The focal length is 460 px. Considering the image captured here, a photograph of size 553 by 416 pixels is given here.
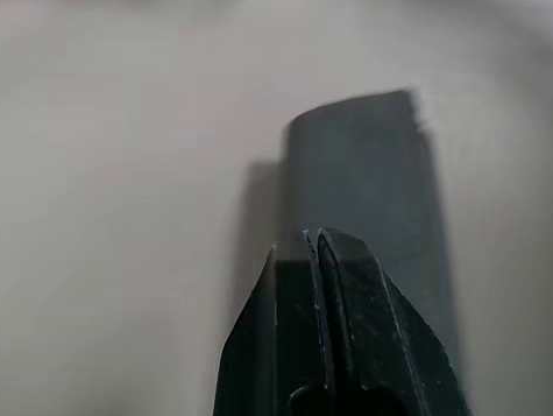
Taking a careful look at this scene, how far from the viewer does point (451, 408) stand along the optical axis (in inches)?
2.22

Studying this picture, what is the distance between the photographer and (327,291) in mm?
71

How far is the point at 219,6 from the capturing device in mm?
285

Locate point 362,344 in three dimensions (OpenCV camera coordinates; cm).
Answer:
(1.1, 1.8, 6.1)

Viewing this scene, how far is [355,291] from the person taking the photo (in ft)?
0.23

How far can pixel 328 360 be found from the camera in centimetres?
6.2

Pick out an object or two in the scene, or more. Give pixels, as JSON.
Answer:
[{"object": "case", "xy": [364, 157]}]

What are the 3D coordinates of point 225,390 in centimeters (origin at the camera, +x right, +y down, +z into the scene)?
(-0.7, 2.4, 6.0)

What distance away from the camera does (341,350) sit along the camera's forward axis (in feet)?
0.20

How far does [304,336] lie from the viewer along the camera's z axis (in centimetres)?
6.3

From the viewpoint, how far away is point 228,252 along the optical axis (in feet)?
0.61
